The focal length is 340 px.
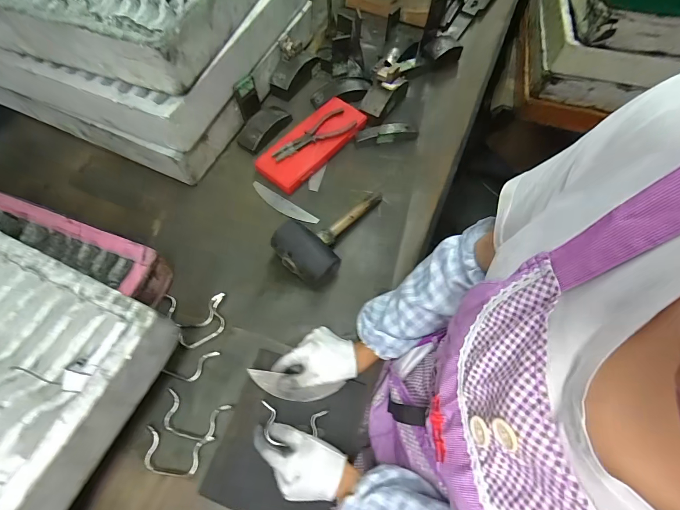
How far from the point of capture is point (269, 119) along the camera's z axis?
72.2cm

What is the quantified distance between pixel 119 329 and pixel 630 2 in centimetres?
128.4

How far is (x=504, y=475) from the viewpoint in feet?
0.744

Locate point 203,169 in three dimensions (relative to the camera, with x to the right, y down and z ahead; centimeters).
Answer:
(-27.5, -17.1, 67.4)

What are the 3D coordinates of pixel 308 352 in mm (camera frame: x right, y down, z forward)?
(-45, 139, 481)

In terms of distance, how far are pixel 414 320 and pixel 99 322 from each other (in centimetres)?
40.7

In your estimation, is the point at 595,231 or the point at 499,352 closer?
the point at 595,231

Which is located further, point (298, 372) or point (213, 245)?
point (213, 245)

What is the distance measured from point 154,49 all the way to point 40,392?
45.4cm

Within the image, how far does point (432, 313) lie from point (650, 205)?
0.293m

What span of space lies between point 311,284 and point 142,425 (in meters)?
0.329

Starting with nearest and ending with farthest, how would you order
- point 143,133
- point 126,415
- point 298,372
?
point 126,415 < point 298,372 < point 143,133

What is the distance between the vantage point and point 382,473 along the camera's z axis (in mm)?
416

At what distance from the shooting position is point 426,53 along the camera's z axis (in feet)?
2.716

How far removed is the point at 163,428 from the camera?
487 mm

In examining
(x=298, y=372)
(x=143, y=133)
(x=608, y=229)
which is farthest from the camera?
(x=143, y=133)

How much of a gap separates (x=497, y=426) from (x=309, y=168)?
0.578 m

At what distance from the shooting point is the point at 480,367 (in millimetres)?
249

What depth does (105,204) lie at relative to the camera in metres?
0.670

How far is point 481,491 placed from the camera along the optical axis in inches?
9.35

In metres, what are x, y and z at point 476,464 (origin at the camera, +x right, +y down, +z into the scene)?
(0.100, 0.153, 0.245)

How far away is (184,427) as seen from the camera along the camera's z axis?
19.30 inches

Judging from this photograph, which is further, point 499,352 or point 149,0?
point 149,0
